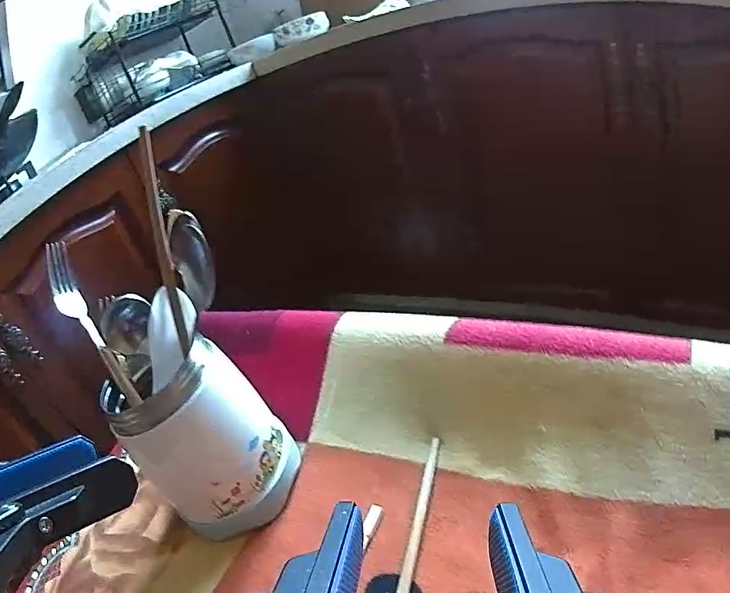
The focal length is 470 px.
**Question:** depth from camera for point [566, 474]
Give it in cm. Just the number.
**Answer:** 24.6

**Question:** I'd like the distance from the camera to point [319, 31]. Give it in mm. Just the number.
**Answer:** 1196

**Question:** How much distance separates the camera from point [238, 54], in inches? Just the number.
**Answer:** 51.6

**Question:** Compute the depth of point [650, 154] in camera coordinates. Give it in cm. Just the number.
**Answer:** 73.4

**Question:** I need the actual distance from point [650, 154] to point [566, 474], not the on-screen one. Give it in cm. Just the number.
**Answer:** 73.5

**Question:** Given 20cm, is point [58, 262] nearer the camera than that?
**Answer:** no

